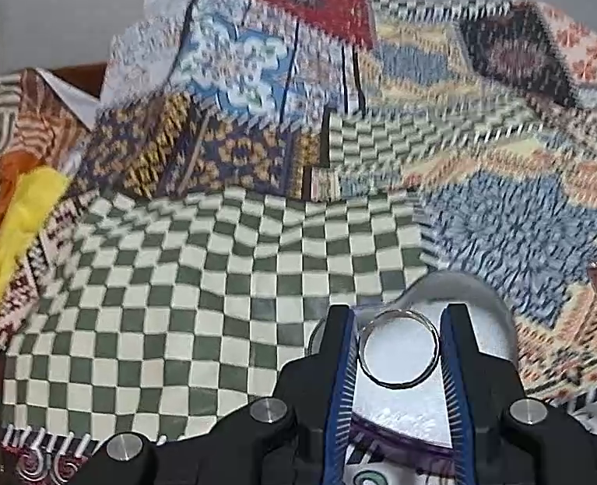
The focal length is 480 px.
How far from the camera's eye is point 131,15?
50.39 inches

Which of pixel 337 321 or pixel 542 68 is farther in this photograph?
pixel 542 68

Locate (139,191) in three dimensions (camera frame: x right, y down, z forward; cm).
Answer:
(-12.5, -3.7, 35.7)

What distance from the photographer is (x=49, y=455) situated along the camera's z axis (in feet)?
0.72

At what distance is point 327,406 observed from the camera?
0.284 ft

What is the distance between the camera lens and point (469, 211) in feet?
0.97

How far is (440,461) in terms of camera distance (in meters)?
0.19

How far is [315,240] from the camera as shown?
301 mm

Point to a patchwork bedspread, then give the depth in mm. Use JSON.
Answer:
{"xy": [260, 244], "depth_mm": 303}

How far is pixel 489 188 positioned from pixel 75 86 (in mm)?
750

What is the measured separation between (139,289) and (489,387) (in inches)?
8.68

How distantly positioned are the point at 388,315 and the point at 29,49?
1.58 m

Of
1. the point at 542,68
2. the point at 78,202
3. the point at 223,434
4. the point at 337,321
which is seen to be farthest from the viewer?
the point at 542,68

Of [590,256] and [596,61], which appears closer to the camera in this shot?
[590,256]

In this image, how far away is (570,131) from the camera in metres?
0.41

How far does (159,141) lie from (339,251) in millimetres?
187

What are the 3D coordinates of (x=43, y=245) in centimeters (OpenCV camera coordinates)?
(-21.2, 0.7, 35.5)

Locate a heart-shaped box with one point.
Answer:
(478, 321)

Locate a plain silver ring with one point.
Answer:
(400, 349)

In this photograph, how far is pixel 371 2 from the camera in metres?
0.72
